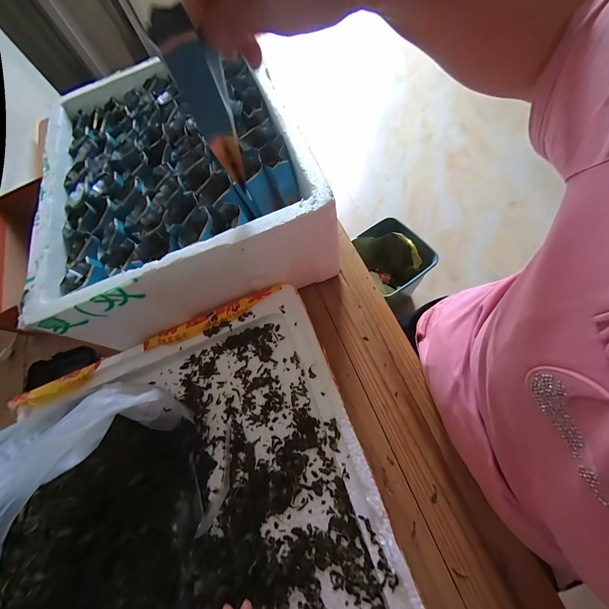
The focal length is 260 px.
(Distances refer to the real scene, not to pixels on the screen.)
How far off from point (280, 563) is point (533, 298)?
350mm

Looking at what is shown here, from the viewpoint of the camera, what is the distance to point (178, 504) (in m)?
0.319

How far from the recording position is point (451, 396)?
0.947 ft

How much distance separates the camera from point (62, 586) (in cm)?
24.5

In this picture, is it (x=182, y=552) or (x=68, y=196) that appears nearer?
(x=182, y=552)

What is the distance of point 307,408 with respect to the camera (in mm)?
331

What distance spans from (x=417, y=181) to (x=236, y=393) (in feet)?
3.973

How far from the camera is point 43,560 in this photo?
0.812 feet

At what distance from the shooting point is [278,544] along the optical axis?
0.285 metres

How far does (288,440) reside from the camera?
32.1 centimetres

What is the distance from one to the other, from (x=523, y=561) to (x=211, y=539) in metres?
0.326

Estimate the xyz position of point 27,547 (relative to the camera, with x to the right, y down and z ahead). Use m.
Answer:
(-0.267, 0.234, 0.251)

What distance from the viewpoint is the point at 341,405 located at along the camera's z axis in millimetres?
301

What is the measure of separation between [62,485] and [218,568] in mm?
187

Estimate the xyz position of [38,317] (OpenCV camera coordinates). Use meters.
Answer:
(-0.286, 0.013, 0.280)

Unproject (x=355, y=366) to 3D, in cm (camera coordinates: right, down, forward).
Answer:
(7.1, 8.7, 36.5)

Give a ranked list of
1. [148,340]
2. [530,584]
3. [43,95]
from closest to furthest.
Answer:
[530,584], [148,340], [43,95]

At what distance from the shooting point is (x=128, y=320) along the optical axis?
1.083 ft

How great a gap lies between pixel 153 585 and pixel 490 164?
4.985 ft

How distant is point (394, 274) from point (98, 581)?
35.60 inches

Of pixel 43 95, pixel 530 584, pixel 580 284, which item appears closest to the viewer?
pixel 580 284

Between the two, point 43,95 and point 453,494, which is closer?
point 453,494

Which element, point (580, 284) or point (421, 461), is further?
point (421, 461)
